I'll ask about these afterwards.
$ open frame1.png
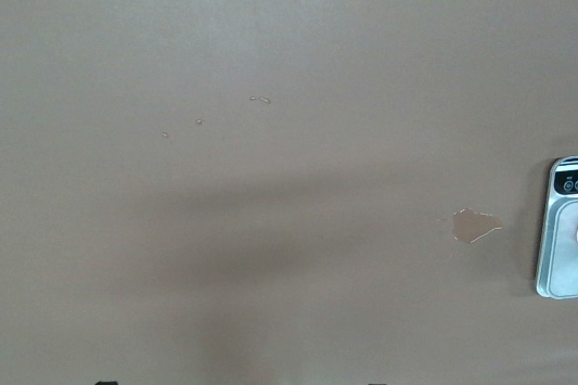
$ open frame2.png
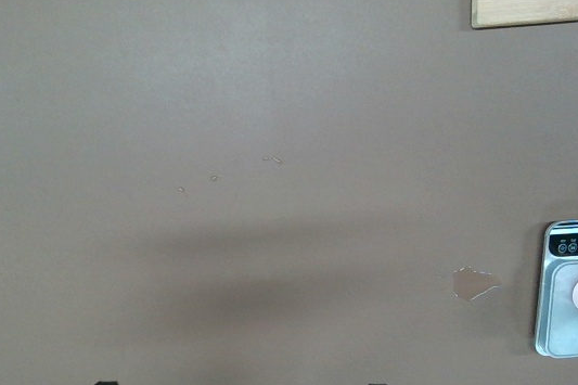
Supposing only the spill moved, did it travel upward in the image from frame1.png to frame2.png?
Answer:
No
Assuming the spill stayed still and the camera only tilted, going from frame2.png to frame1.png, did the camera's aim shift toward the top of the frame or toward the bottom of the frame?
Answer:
Toward the bottom of the frame
